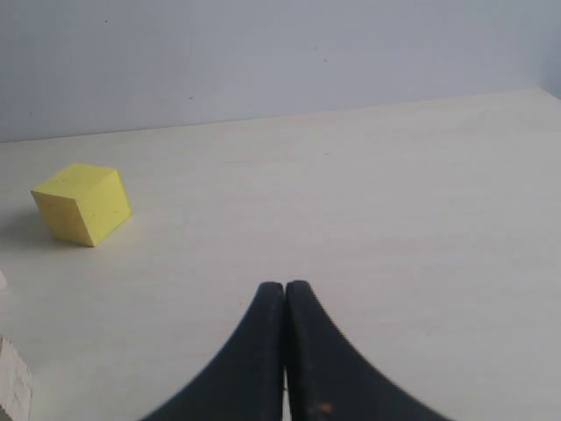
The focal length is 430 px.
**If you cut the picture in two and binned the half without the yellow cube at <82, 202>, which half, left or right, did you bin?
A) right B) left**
A

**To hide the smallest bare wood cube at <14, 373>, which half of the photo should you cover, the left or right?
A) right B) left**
B

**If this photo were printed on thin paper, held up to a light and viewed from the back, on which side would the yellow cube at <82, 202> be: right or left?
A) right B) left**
A

